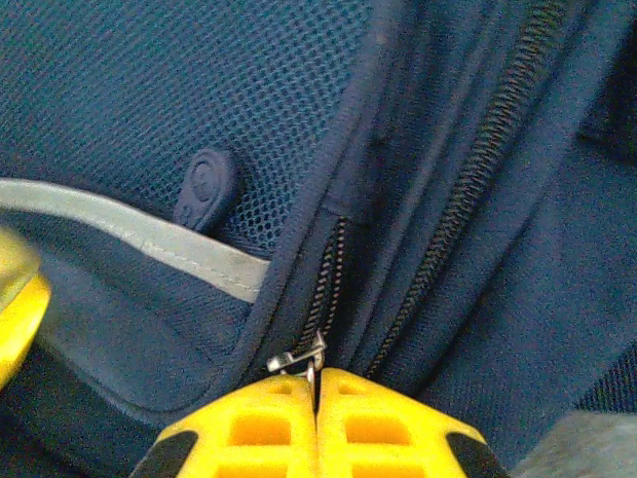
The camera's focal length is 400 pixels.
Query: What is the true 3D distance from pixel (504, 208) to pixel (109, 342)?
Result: around 130 millimeters
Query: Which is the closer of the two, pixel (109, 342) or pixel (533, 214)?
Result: pixel (533, 214)
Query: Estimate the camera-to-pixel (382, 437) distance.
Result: around 72 millimeters
